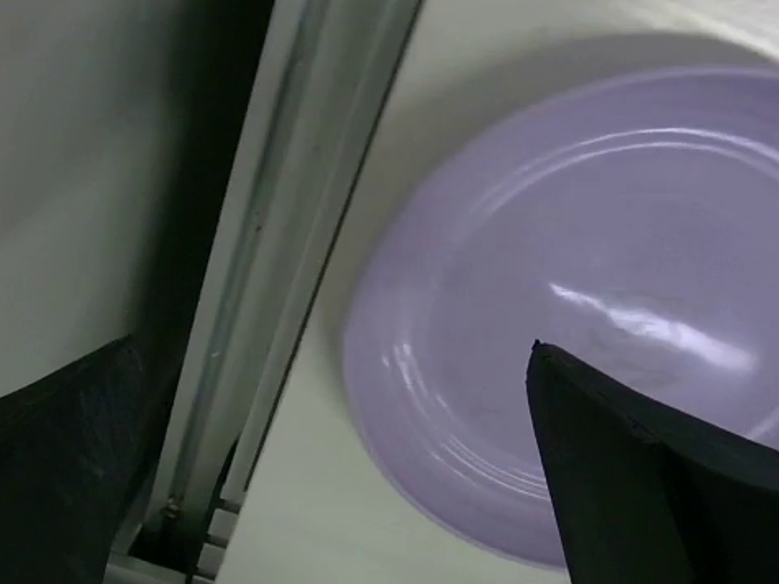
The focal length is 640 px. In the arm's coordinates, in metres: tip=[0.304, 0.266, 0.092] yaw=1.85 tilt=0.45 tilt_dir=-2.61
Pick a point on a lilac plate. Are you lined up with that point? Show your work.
Lilac plate: at (679, 227)
Going straight down, the gripper lands at: (371, 254)
Offset right in the picture ≈ 0.098 m
Offset up in the picture ≈ 0.006 m
Picture right, in the arm's axes = (cos(yaw), sin(yaw)) = (cos(1.85), sin(1.85)) = (-0.276, 0.961)
Picture up, in the arm's axes = (-sin(yaw), cos(yaw)) = (-0.961, -0.276)
Move = offset right · picture right + offset up · picture up = 0.098 · (-0.276, 0.961) + 0.006 · (-0.961, -0.276) = (-0.033, 0.093) m
New position = tip + move = (0.304, 0.266) + (-0.033, 0.093) = (0.271, 0.359) m
Distance to move = √((-0.033)² + 0.093²) = 0.099 m
Lined up (within 0.02 m)? 0.099 ≥ 0.02, so no
